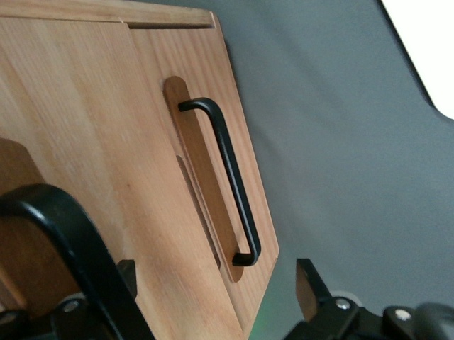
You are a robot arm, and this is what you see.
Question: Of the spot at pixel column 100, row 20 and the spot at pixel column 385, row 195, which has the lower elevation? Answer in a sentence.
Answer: The one that's lower is the spot at pixel column 385, row 195.

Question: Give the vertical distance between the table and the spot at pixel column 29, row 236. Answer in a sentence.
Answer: The spot at pixel column 29, row 236 is 27.6 cm above the table.

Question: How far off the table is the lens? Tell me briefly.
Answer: The camera is 31.8 cm above the table.

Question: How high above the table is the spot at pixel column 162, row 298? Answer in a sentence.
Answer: Relative to the table, the height of the spot at pixel column 162, row 298 is 23.2 cm.

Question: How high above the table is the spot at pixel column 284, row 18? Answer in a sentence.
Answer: The spot at pixel column 284, row 18 is 0.0 cm above the table.

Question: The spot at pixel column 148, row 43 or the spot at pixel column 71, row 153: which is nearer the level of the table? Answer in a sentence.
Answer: Of the spot at pixel column 148, row 43 and the spot at pixel column 71, row 153, the spot at pixel column 148, row 43 is lower.

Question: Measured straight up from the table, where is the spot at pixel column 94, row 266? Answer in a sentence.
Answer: Relative to the table, the height of the spot at pixel column 94, row 266 is 27.7 cm.

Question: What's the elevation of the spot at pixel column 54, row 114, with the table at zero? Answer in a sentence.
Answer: The spot at pixel column 54, row 114 is 24.2 cm above the table.

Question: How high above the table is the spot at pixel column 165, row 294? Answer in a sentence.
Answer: Measured up from the table, the spot at pixel column 165, row 294 is at 22.9 cm.

